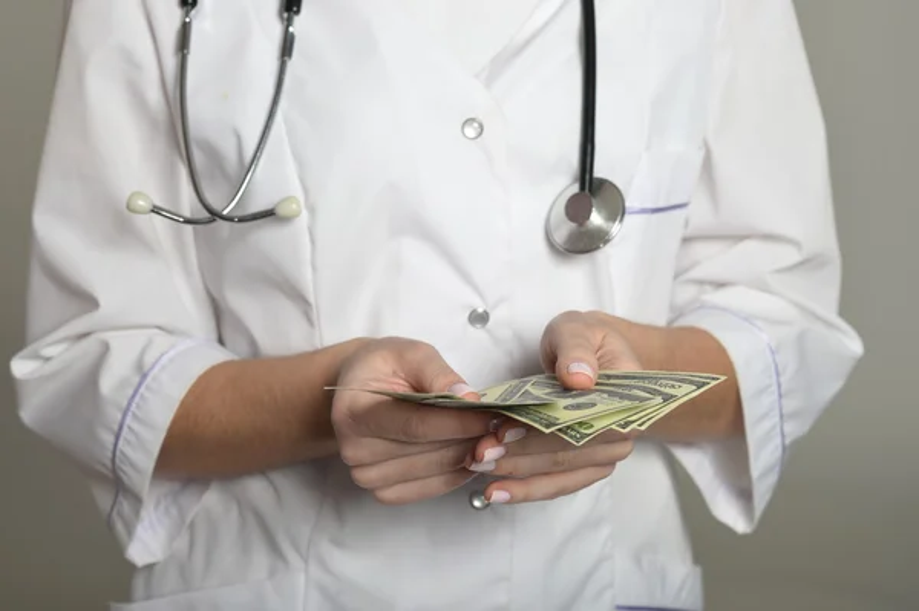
### Give me the width of the stethoscope chest piece, please.
(a) 1.2 centimetres (b) 4.7 centimetres (c) 0.6 centimetres (d) 2.4 centimetres
(b) 4.7 centimetres

### distance the lab coat cuff at pixel (140, 454) and the stethoscope chest piece at pixel (585, 218)
(a) 16.2 centimetres (b) 9.3 centimetres (c) 28.3 centimetres
(c) 28.3 centimetres

